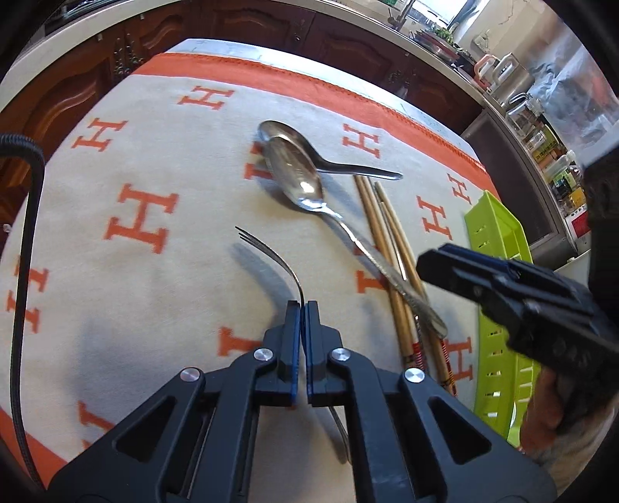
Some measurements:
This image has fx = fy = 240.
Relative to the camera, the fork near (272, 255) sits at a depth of 15 centimetres.
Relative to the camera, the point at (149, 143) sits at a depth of 15 centimetres.
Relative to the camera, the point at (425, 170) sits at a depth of 27 centimetres.
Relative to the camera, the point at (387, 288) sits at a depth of 17 centimetres.
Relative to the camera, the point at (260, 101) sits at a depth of 22 centimetres.
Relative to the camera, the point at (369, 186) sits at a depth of 20 centimetres.
